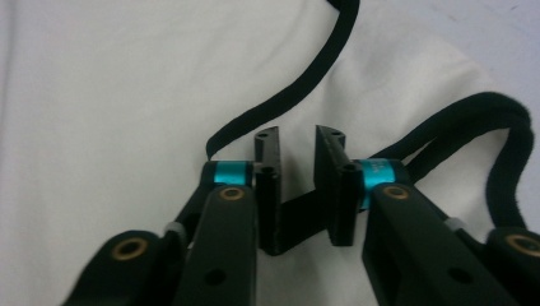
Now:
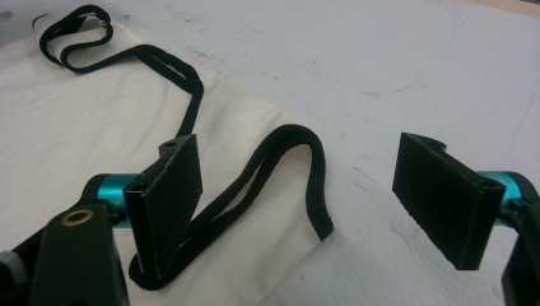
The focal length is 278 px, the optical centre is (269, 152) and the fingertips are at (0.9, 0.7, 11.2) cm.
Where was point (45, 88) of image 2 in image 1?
out of view
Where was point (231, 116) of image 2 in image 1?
[403, 56]
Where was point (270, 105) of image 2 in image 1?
[459, 54]
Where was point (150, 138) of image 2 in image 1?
[282, 55]
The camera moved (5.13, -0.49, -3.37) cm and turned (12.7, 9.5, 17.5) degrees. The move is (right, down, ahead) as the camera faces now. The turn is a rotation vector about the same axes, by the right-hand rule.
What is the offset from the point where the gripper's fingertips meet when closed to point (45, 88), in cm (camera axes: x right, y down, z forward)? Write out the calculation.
Same point in image 1: out of view, so can't triangulate
Estimated depth ≈ 22.8 cm
Right of the camera ≈ -18.6 cm
Down from the camera ≈ -5.3 cm
Offset = (right, down, depth) - fingertips = (-18.6, -5.3, 22.8) - (0.9, 0.7, 11.2) = (-19.5, -6.0, 11.6) cm
If I closed now, would that point be between the fingertips? no
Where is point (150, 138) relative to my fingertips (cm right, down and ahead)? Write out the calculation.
Same point in image 1: (282, 55)
Lens distortion: small
Without the rotation = (282, 55) rotated by (-12.7, -9.5, -17.5) degrees = (217, 126)
Shift in x = 217 - 150 = 67 px
Pixels from centre = 217 - 269 = -52 px
Depth = (focal length × move right - pixels from centre × move ahead) / shift = (278 × 5.13 - (-52) × (-3.37)) / 67 = (1426.14 - 175.24) / 67 = 1250.9 / 67 = 18.7 cm
Right of the camera = (x - centre x) × depth / focal length = (150 - 269) × 18.7 / 278 = -8.0 cm
Down from the camera = (y - centre y) × depth / focal length = (138 - 152) × 18.7 / 278 = -0.9 cm
Offset = (right, down, depth) - fingertips = (-8.0, -0.9, 18.7) - (0.9, 0.7, 11.2) = (-8.9, -1.6, 7.5) cm
If I closed now, would that point be between the fingertips? no
